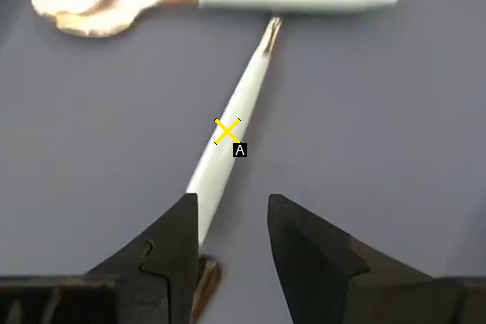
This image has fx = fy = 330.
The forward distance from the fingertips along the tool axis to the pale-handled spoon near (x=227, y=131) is 1.7 inches.
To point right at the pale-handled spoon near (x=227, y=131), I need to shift 0.0 inches to the left and 0.5 inches up.
